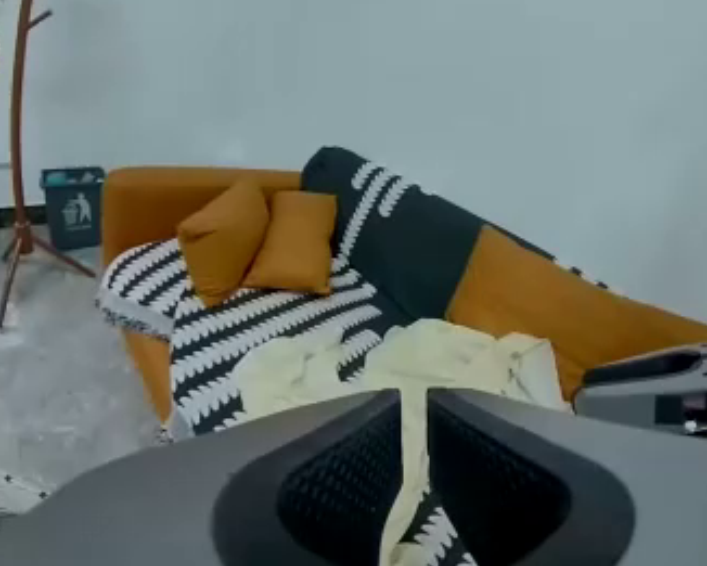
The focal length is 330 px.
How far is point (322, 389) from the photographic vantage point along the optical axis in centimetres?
52.2

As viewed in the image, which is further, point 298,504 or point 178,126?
point 178,126

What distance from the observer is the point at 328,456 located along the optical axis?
0.08m

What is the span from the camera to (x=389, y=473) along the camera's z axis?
0.10m

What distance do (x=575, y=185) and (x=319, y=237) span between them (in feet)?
2.02

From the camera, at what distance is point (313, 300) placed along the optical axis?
746 millimetres

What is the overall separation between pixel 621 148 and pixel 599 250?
229 mm

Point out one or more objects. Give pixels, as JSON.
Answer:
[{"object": "wooden coat stand", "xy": [24, 22]}]

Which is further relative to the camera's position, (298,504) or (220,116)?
(220,116)

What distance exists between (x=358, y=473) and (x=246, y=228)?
0.68m

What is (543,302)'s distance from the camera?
0.52 meters

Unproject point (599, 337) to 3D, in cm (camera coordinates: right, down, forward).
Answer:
(40.5, 10.6, 45.6)

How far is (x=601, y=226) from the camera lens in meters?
0.56

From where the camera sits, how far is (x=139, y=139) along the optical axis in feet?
4.07

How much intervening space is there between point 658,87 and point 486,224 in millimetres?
487

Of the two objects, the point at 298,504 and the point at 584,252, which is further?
the point at 584,252

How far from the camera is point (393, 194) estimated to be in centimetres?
84.8

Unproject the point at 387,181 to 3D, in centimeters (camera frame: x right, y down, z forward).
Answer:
(8.9, -28.2, 87.2)
